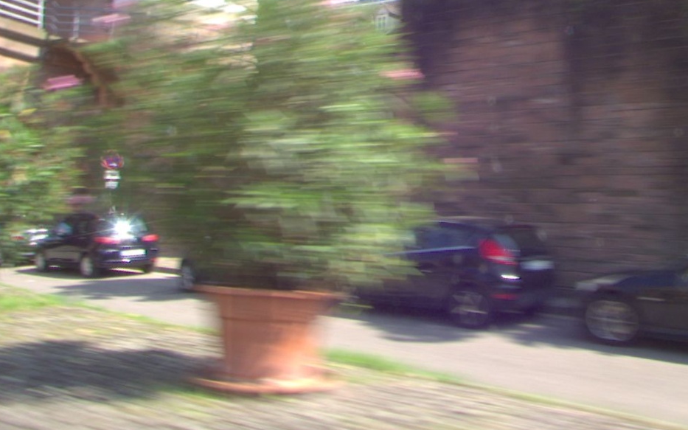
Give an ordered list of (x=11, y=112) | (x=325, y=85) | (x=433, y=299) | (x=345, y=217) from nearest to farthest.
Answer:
(x=325, y=85) < (x=345, y=217) < (x=11, y=112) < (x=433, y=299)

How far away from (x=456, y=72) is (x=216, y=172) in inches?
381

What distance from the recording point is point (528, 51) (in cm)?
1230

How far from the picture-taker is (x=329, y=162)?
13.0 feet

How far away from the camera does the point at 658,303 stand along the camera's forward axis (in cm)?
783

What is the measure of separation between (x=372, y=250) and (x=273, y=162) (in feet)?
2.48

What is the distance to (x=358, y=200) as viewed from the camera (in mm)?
4389

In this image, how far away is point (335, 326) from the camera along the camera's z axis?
10405mm

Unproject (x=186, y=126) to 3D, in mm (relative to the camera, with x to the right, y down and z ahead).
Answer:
(-872, -482, 4200)

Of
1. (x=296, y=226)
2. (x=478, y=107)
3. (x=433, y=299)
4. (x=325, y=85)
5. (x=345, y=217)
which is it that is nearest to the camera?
(x=296, y=226)

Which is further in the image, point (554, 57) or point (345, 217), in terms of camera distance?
point (554, 57)

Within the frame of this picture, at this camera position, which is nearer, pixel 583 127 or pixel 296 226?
pixel 296 226

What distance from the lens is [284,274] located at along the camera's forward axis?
4694mm

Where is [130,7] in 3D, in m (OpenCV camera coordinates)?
(-1.34, -1.28, 4.77)

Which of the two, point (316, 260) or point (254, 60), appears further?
point (316, 260)

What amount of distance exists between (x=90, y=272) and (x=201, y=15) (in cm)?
1434

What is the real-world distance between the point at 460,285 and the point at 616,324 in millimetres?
2427

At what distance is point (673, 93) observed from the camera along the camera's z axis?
10.6 metres

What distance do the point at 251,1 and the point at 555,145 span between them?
8.61 m

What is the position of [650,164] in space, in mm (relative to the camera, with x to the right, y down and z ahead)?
(4793, -746, 10848)

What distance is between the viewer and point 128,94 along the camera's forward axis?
418 cm

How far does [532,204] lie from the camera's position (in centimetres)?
1217

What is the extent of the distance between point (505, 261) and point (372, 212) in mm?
5478
